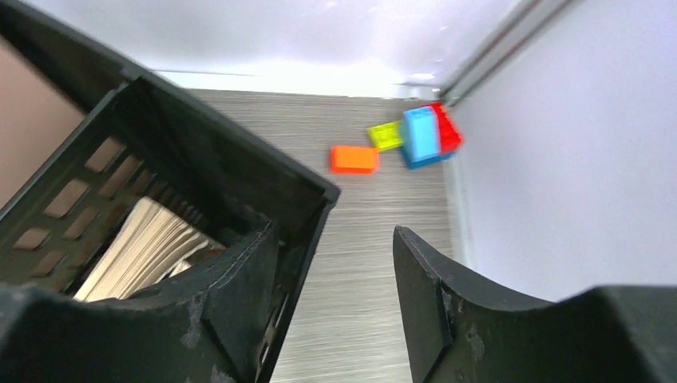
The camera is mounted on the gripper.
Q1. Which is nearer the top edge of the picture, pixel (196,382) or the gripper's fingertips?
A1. the gripper's fingertips

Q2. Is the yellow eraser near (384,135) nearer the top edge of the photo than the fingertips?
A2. yes

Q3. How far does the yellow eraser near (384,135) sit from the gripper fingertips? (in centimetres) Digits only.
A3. 29.9

